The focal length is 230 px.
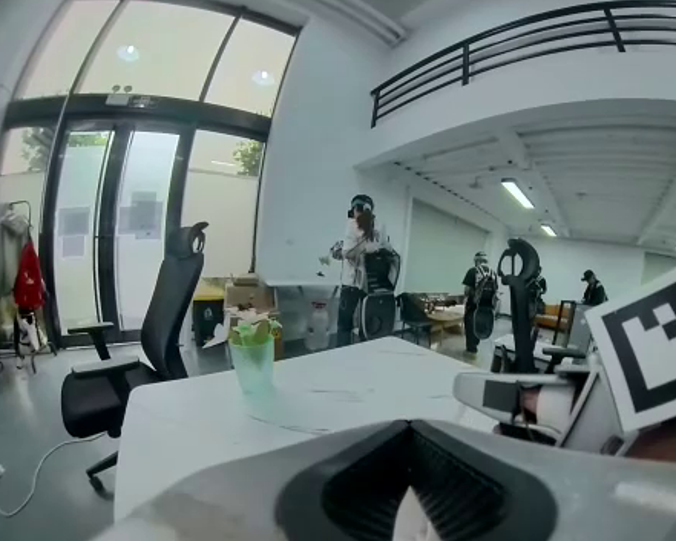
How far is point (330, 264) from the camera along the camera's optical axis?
2.985 metres

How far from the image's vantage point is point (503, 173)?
8.829 ft

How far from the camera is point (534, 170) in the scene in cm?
214.8

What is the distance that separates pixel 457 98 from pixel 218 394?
8.705 feet

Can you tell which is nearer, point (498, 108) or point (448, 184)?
point (498, 108)

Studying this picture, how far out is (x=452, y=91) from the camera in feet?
5.921

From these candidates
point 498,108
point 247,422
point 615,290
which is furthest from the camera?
point 615,290

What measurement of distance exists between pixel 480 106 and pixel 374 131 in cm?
148.0

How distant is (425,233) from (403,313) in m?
1.595

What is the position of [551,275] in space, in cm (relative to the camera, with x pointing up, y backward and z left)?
(4.8, -394.5, -489.2)

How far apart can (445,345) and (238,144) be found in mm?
4045

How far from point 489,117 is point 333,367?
220.2cm

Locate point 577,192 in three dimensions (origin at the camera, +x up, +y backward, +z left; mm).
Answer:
(1367, -2267, -3450)

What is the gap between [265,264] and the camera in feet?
9.305

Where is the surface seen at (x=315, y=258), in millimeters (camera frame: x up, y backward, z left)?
(160, -3089, 300)

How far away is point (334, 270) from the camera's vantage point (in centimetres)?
300.3

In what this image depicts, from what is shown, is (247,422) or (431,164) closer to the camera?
(247,422)

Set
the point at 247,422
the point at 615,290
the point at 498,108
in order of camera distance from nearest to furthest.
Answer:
the point at 247,422, the point at 498,108, the point at 615,290

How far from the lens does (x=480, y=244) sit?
4817 millimetres

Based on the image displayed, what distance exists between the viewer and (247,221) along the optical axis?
2.937m

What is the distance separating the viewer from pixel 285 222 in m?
2.890

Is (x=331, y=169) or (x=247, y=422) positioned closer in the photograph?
(x=247, y=422)

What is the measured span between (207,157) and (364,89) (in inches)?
91.80
